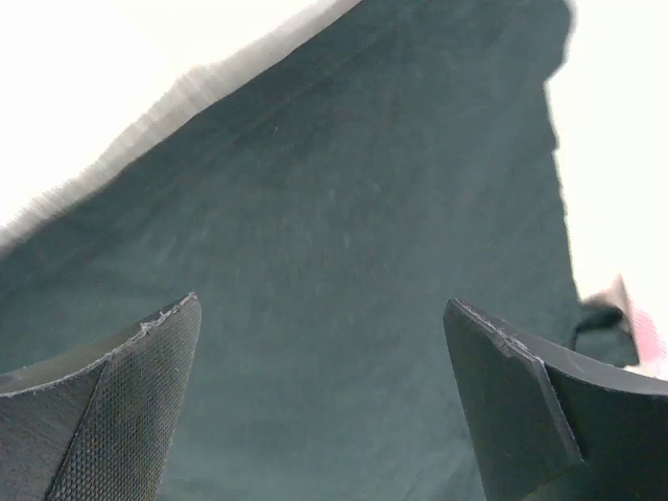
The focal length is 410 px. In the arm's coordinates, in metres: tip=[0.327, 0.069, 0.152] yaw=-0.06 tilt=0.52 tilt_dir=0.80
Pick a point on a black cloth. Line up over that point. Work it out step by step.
Black cloth: pixel (372, 183)
Spot straight below the gripper: (251, 186)
Error right in the picture ≈ 0.087 m
Error up in the picture ≈ -0.008 m
Picture right, in the arm's axes = (cos(yaw), sin(yaw)) = (cos(-0.06), sin(-0.06)) = (0.998, -0.060)
Picture up, in the arm's axes = (-sin(yaw), cos(yaw)) = (0.060, 0.998)
Move = error right × picture right + error up × picture up = 0.087 × (0.998, -0.060) + (-0.008) × (0.060, 0.998) = (0.086, -0.013) m
Target = tip + move = (0.327, 0.069) + (0.086, -0.013) = (0.413, 0.056) m
Distance to move = √(0.086² + (-0.013)²) = 0.087 m
Already lined up (within 0.02 m)? 0.087 ≥ 0.02, so no
